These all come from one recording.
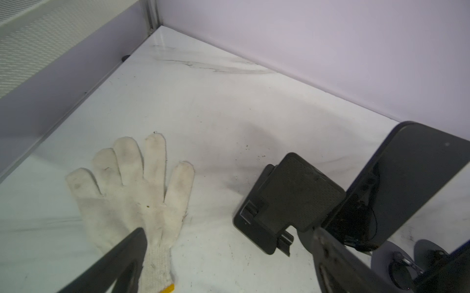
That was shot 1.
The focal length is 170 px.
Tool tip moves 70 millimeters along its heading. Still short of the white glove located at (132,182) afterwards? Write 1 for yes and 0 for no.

1

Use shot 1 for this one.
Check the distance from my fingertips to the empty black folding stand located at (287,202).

About 110 millimeters

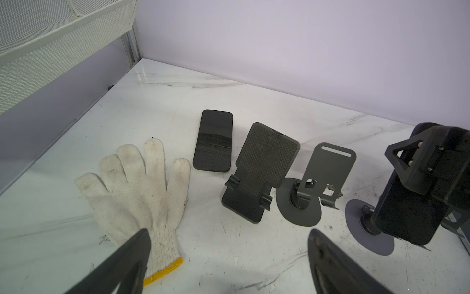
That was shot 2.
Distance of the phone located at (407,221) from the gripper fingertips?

About 282 millimeters

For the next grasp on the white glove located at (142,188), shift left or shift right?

Left

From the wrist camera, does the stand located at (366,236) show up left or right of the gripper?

Right

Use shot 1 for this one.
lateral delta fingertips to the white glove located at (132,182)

144 millimeters left

